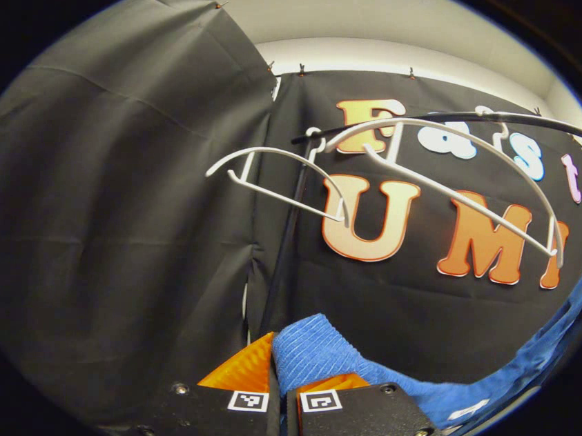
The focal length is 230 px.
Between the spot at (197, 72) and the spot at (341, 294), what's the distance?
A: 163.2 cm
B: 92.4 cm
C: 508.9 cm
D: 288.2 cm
B
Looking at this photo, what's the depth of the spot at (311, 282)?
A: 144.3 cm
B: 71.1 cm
B
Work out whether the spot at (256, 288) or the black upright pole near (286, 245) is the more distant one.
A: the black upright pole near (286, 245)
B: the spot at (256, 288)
B
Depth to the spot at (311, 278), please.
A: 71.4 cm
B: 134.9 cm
A
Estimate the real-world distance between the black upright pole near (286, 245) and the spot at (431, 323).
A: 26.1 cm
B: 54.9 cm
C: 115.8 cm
B
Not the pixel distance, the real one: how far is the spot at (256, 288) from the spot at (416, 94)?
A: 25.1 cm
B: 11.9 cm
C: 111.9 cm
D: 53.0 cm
C
